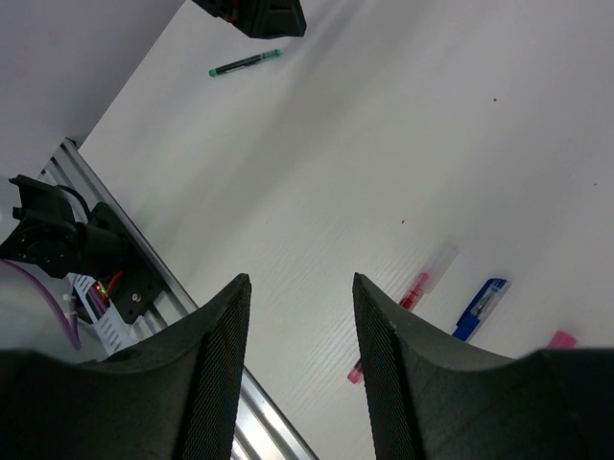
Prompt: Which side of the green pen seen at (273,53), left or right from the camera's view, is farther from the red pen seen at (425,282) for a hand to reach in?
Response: left

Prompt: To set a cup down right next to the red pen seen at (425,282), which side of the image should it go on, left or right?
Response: right

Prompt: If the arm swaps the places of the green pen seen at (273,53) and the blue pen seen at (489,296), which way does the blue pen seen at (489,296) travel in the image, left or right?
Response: left

